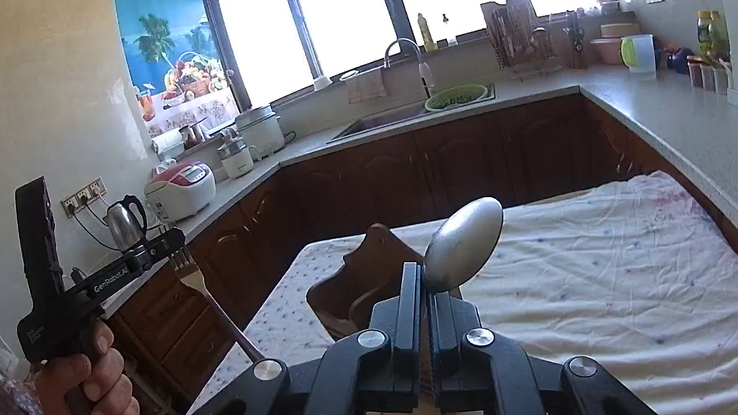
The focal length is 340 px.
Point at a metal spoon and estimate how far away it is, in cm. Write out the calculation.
Pixel: (461, 245)
Edges: (426, 287), (499, 202)
Apparent span = √((499 - 426)² + (287 - 202)²) = 112 px
Actual span ≈ 3.8 cm
Distance from the camera = focal length · actual span / apparent span = 340 · 3.8 / 112 = 11.5 cm
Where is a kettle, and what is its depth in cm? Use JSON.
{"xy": [135, 228], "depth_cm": 101.9}
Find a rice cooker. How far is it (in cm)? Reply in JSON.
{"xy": [183, 188], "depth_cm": 109.1}
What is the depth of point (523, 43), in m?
1.45
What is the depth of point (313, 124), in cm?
208.7
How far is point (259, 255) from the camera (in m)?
1.35
